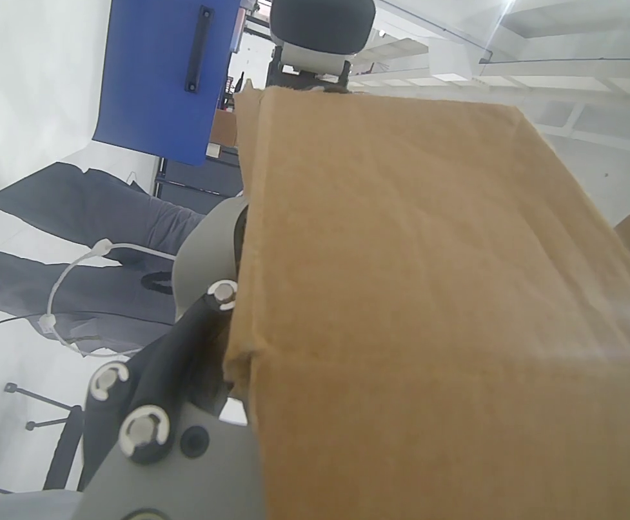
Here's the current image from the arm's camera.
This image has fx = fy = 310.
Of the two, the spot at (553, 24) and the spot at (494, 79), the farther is the spot at (494, 79).
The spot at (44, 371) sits 6 feet from the camera.
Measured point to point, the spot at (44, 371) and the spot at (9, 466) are 2 feet apart.
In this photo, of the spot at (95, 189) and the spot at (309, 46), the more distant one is the spot at (95, 189).
